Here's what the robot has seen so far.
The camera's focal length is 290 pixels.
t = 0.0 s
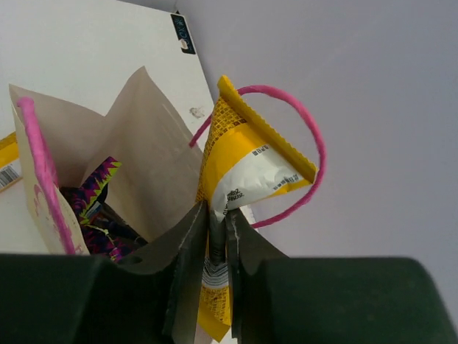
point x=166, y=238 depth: 93 millimeters
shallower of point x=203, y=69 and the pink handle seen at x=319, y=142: the pink handle seen at x=319, y=142
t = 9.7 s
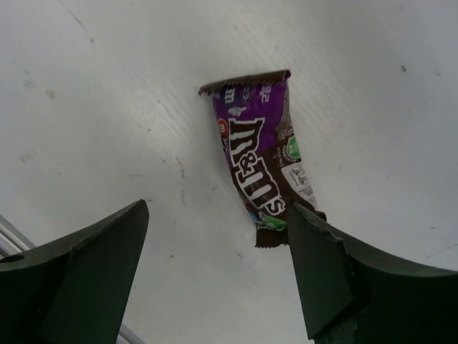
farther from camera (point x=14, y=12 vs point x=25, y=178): point x=25, y=178
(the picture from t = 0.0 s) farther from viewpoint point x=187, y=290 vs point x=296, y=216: point x=296, y=216
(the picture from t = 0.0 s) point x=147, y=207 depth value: 341 millimeters
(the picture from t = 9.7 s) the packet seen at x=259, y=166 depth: 185 millimeters
